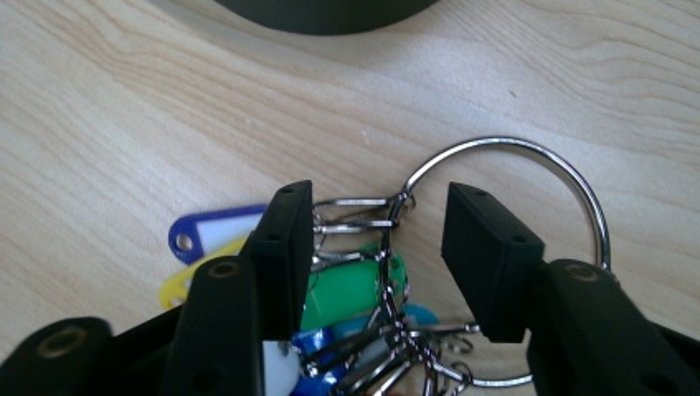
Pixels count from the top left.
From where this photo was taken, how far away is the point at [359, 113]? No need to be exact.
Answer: It's 14 centimeters away.
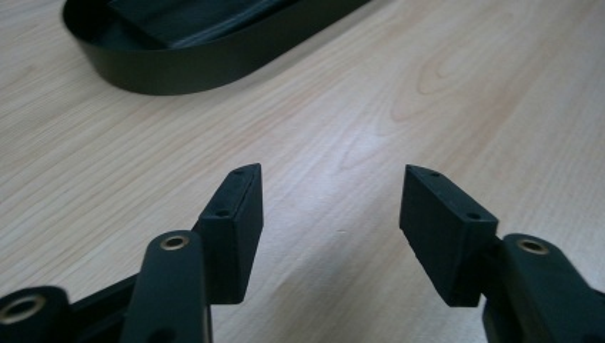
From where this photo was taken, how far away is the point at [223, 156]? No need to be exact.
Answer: It's 16 centimeters away.
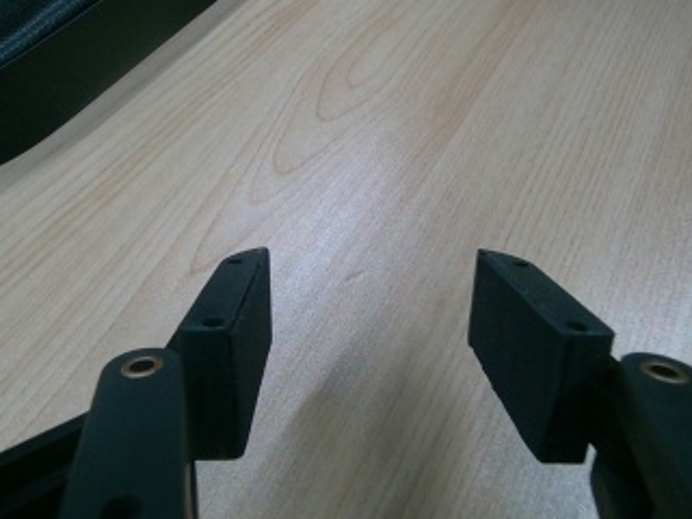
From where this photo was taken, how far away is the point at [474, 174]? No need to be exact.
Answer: It's 16 centimeters away.
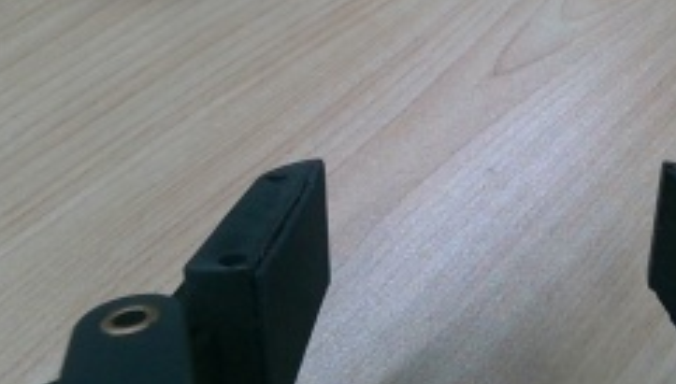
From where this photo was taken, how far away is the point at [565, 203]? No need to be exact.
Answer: It's 14 centimeters away.
